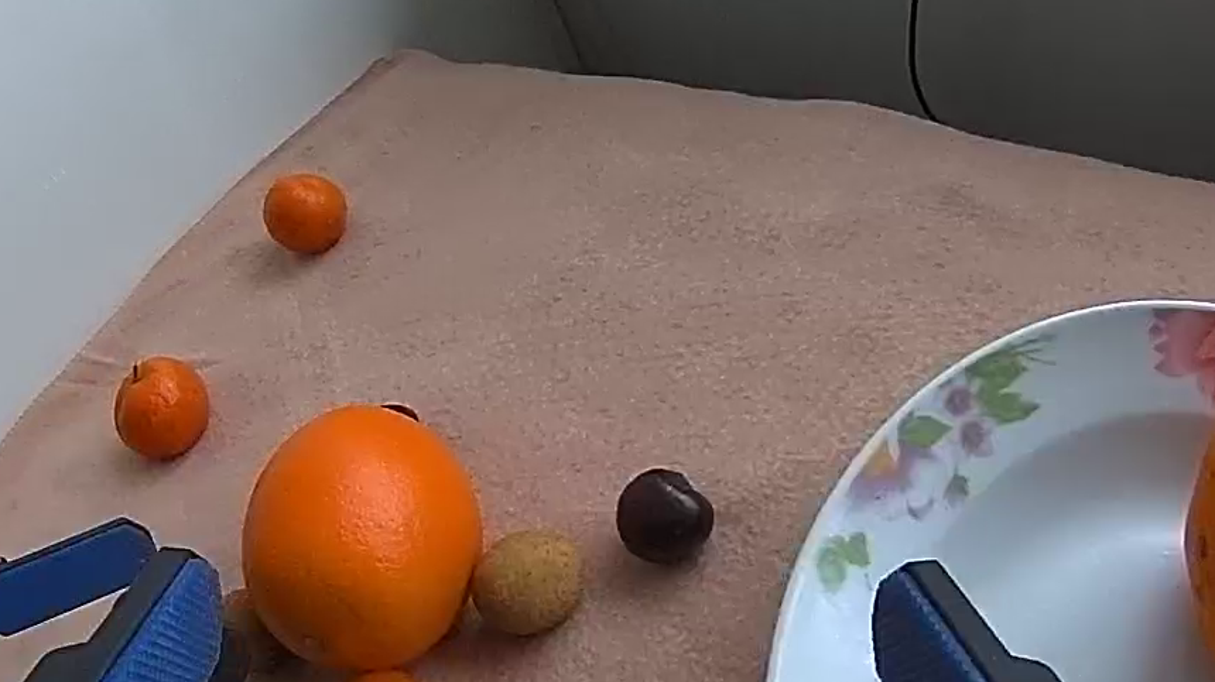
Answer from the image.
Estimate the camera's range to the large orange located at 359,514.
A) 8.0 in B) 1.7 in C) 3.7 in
A) 8.0 in
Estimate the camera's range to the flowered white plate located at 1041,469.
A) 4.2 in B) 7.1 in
B) 7.1 in
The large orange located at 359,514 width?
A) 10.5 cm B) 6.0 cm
B) 6.0 cm
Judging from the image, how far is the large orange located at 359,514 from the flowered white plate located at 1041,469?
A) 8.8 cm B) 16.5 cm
B) 16.5 cm
